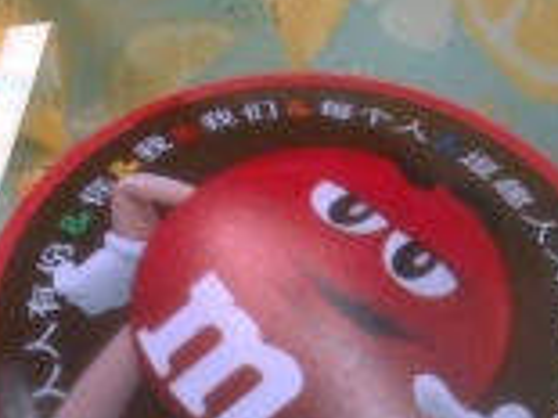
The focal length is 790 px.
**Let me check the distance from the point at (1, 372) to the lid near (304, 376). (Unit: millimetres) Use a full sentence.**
The distance separating the point at (1, 372) and the lid near (304, 376) is roughly 25 mm.

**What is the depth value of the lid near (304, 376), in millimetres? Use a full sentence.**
The image puts the lid near (304, 376) at a depth of 63 mm.

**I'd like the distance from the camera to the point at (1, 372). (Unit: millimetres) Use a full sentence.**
The camera's distance to the point at (1, 372) comes out to 64 mm.

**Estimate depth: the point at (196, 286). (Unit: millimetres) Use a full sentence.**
The z-distance from the camera to the point at (196, 286) is 67 mm.

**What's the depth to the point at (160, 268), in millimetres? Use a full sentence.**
Seen from the camera, the point at (160, 268) lies at a depth of 68 mm.

